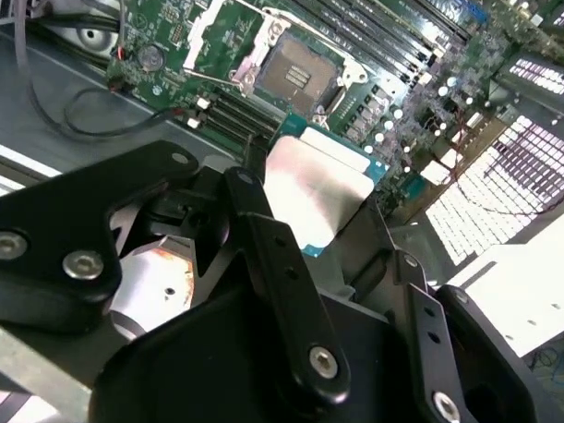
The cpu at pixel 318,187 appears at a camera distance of 152mm.
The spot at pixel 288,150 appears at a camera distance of 149mm.
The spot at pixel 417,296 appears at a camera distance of 100mm.
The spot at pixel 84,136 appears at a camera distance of 239mm.
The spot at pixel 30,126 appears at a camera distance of 219mm.
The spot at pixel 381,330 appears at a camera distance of 91mm.
